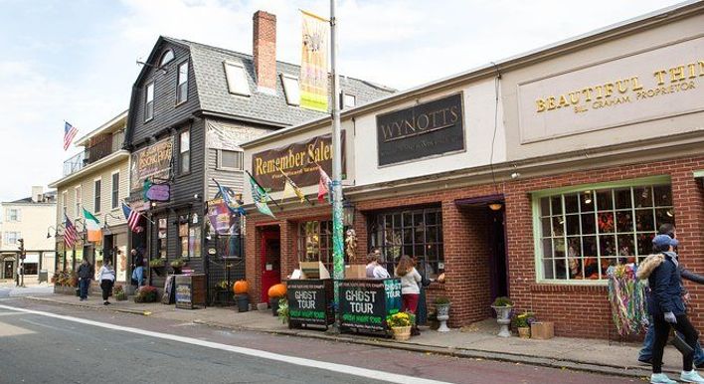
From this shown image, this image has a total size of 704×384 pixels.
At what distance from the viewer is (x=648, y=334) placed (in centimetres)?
827

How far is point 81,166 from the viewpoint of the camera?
34625mm

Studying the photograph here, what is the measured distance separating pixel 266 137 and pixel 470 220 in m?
7.39

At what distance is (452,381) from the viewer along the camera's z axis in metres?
7.69

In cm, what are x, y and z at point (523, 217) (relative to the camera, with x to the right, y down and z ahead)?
(319, 47, 1133)

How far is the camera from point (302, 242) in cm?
1700

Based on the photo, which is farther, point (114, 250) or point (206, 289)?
point (114, 250)

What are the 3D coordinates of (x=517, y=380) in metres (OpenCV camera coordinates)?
(2.10, 2.39, 7.71)

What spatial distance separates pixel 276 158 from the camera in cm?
1755

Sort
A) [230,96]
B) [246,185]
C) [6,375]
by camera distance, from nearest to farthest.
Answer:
[6,375], [246,185], [230,96]

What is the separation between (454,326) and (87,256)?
80.9 ft

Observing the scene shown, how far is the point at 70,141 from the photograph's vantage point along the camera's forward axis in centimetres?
2989

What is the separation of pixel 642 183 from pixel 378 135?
243 inches

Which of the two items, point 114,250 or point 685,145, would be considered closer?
point 685,145

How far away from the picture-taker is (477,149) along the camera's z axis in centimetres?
1218

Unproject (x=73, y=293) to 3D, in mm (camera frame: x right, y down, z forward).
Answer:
(-13635, 4983, 29750)

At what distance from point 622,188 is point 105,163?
2529 cm

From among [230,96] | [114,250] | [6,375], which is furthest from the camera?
[114,250]

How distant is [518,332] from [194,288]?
11.5 m

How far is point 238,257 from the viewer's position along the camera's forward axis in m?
20.5

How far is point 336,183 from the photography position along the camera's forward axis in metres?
12.7

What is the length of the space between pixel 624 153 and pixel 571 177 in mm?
1043

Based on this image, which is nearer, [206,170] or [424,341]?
[424,341]
